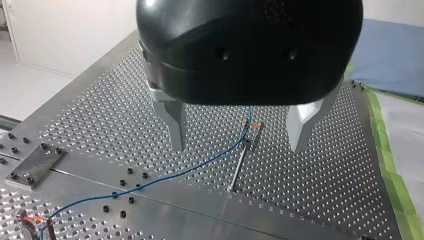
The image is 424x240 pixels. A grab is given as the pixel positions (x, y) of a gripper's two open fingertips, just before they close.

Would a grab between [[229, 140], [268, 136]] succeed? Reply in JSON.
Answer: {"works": true}

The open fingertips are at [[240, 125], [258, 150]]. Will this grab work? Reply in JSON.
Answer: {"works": true}

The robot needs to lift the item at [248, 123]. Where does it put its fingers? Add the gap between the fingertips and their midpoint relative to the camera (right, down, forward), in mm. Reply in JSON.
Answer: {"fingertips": [[235, 135], [263, 140]], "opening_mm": 49, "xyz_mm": [59, 14, 516]}

